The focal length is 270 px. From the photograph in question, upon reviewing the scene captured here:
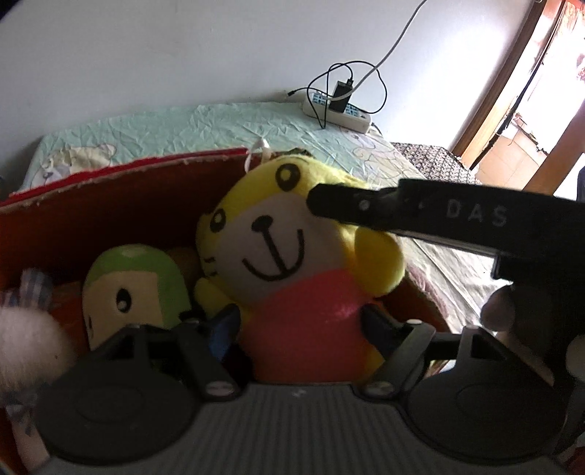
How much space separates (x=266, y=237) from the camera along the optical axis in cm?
14.3

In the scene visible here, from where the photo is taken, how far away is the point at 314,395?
0.192 ft

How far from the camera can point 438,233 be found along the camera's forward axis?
77mm

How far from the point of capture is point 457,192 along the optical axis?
0.237 ft

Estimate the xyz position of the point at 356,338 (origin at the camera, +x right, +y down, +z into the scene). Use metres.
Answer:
(0.028, 0.048, 0.130)

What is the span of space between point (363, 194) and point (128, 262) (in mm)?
125

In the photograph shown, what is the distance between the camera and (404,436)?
0.141ft

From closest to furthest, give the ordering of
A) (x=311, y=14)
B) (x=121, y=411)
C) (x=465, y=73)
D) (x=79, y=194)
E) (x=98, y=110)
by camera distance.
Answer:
1. (x=121, y=411)
2. (x=79, y=194)
3. (x=98, y=110)
4. (x=311, y=14)
5. (x=465, y=73)

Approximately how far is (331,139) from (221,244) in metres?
0.441

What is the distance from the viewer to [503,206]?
0.201 ft

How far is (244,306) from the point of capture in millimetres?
145

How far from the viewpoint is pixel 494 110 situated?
3.381 feet

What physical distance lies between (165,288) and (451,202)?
0.137 metres

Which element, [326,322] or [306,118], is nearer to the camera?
[326,322]

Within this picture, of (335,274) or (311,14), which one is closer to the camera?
(335,274)

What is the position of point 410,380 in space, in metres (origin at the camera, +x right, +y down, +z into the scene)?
(0.030, 0.038, 0.063)

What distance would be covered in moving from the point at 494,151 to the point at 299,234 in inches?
102.32

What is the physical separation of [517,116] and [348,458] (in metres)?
2.149

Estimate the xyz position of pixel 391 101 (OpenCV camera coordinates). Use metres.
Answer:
(0.291, -0.461, 0.766)

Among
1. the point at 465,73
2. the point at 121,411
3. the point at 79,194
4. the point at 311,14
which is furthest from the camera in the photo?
the point at 465,73

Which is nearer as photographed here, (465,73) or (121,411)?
(121,411)

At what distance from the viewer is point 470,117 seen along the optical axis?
1.087 meters

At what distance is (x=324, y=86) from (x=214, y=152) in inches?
21.46
